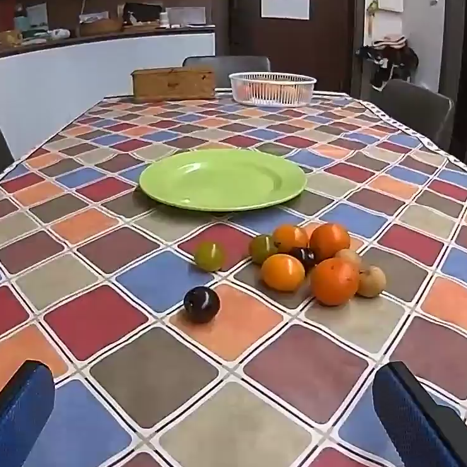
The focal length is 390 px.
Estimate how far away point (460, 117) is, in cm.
173.0
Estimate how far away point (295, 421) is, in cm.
21.7
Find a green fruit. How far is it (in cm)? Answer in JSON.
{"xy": [209, 256], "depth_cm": 34.4}
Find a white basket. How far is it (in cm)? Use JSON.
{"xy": [250, 88], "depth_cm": 102.0}
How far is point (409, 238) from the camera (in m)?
0.400
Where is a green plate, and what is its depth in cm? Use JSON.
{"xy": [226, 179], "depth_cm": 53.0}
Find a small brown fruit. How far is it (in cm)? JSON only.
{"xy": [370, 279], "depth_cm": 30.5}
